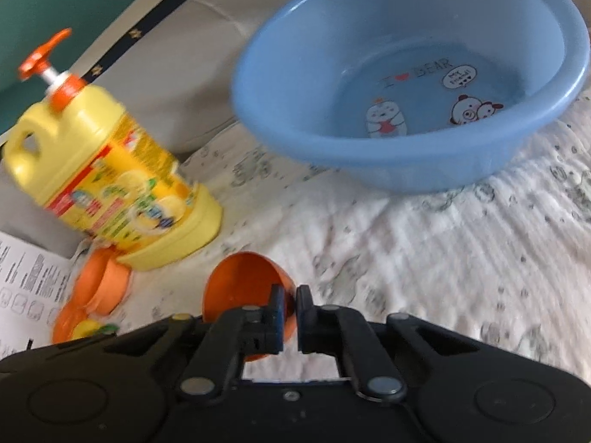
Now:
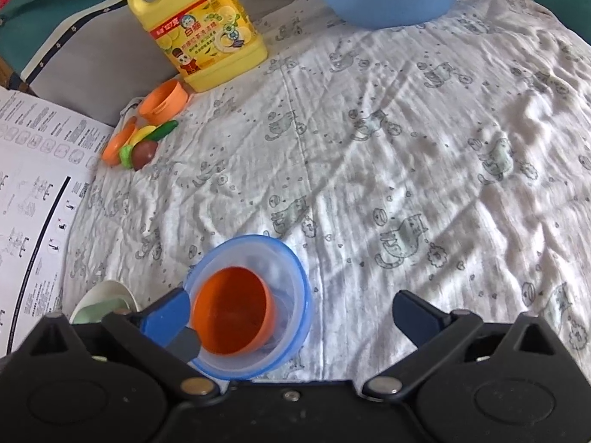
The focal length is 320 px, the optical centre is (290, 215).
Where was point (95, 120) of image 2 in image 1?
[53, 253]
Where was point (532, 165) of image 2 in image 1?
out of view
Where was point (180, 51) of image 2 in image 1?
[92, 233]
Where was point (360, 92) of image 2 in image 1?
hidden
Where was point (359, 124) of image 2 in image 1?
out of view
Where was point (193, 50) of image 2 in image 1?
[107, 234]
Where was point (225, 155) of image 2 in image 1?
hidden
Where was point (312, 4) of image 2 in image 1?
hidden
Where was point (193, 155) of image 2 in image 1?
hidden
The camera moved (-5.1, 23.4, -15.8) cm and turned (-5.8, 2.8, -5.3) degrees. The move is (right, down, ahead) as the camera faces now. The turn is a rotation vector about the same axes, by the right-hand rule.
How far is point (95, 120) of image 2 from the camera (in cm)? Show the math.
In image 1: (53, 253)
Lens distortion: too large to triangulate
Estimated depth ~ 71.4 cm
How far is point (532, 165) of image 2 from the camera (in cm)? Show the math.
In image 1: out of view, so can't triangulate
Estimated depth ~ 19.8 cm
